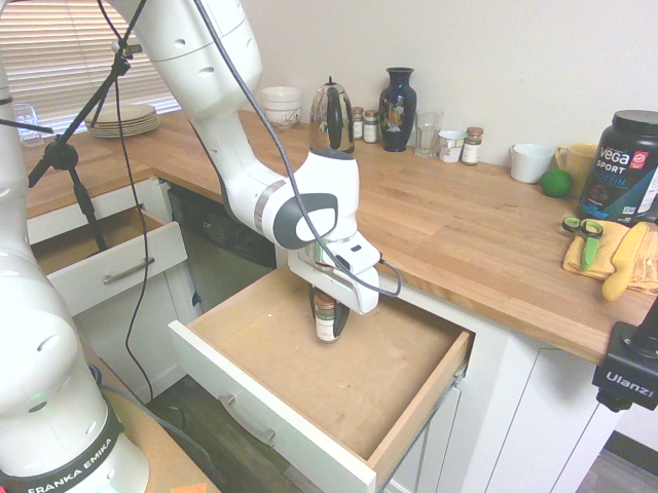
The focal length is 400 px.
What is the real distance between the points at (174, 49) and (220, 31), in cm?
4.7
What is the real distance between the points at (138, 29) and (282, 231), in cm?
27.7
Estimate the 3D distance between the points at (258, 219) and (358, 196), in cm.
16.2
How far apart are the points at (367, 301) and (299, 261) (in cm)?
16.4
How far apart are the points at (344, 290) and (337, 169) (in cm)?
20.7
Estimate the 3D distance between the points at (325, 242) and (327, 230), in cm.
5.7
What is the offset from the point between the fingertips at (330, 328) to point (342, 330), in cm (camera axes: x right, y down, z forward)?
2.3, 0.0, -1.7
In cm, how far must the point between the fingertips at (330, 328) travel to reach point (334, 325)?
3.8
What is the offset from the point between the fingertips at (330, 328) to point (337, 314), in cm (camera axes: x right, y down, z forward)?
1.3, -3.5, -5.3
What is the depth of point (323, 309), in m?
0.775
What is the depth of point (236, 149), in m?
0.578
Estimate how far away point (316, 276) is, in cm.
72.4
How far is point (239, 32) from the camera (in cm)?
39.4
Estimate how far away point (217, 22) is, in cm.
37.6
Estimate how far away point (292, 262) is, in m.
0.764
